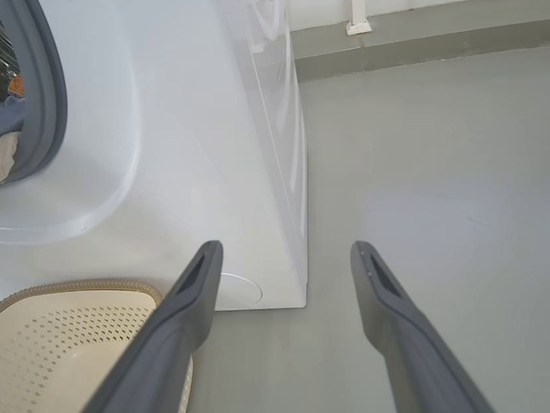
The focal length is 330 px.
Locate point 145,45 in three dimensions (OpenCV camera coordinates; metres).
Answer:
(-0.085, -0.106, 0.207)

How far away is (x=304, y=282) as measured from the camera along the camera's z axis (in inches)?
18.27

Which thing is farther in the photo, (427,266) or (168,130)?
(427,266)

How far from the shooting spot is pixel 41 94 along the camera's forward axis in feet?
0.83

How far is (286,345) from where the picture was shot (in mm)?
456

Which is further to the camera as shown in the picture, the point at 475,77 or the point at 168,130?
the point at 475,77

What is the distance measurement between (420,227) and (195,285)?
52.8 cm

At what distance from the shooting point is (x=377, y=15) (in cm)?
100.8

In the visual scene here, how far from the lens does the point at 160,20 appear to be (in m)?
0.20

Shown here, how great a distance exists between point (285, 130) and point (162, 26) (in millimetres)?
211

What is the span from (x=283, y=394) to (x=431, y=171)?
470 mm

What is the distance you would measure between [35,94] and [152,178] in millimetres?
112

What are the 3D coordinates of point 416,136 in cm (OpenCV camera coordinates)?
(30.9, -15.0, 69.0)

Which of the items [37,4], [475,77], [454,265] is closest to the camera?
[37,4]

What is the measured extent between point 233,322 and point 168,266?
15.5cm

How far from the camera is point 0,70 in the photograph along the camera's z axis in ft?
1.80

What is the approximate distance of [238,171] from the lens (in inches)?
11.19

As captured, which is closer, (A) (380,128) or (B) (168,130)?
(B) (168,130)

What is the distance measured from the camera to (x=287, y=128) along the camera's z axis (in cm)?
41.7

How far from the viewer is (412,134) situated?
69.8 cm

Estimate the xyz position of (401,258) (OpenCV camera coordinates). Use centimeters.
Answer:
(20.0, 8.2, 50.5)

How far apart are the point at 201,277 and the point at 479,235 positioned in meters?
0.54

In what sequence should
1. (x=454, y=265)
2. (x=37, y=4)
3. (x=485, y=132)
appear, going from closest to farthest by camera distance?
(x=37, y=4), (x=454, y=265), (x=485, y=132)
